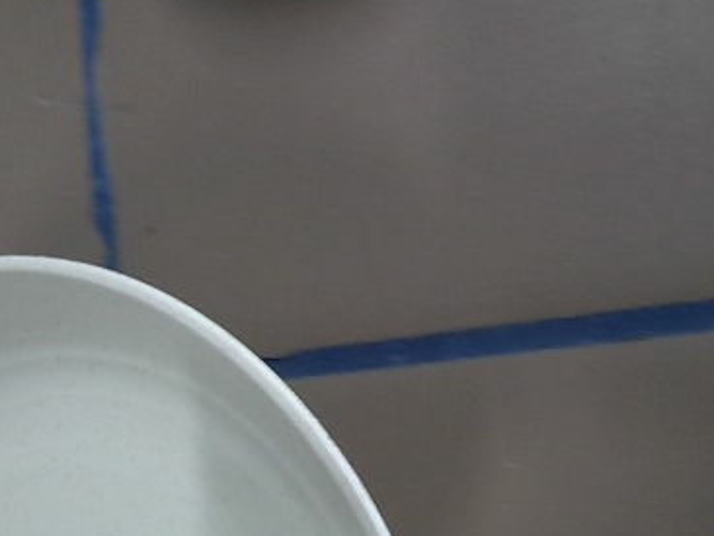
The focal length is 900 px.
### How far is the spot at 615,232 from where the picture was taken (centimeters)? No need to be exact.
about 29 centimeters

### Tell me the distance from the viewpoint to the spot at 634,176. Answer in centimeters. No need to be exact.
about 29 centimeters

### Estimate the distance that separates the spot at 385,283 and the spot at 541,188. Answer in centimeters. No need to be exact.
about 6 centimeters

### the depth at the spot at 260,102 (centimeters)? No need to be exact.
about 34 centimeters

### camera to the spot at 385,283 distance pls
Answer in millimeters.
about 314 millimeters

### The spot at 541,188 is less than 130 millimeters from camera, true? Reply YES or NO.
NO

